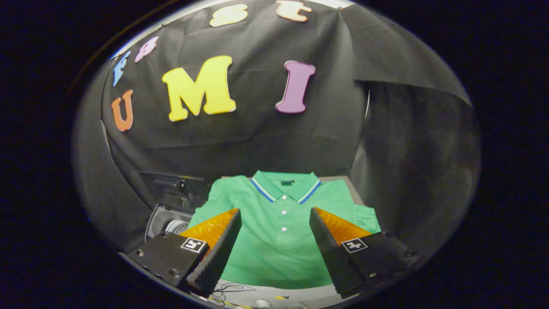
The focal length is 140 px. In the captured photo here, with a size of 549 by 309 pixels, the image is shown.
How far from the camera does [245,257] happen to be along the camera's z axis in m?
0.150

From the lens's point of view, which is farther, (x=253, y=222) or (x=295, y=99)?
(x=295, y=99)

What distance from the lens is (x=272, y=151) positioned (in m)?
0.723

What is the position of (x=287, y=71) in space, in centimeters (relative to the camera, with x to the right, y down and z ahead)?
(4.0, -42.5, 48.8)

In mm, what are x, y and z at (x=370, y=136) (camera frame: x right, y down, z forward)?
(457, -113, 566)

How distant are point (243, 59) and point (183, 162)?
2.412 feet

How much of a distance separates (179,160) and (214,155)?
269mm

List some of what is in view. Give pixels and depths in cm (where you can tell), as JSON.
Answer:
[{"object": "green polo shirt", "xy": [281, 240], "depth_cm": 18.5}, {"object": "washing machine", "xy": [169, 214], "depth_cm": 42.9}, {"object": "table", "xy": [354, 189]}]

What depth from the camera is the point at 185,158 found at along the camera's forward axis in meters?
0.694

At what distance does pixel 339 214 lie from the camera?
0.223 metres

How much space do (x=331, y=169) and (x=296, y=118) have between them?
40.9 centimetres

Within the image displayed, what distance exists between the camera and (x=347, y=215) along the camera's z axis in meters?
0.219

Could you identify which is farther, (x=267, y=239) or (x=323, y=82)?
(x=323, y=82)

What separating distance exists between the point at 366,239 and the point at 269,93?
2.067 ft

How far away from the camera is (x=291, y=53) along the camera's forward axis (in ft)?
1.424

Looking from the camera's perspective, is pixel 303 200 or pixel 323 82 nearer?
pixel 303 200

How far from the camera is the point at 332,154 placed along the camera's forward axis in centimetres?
72.7

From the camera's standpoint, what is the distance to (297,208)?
0.248 meters
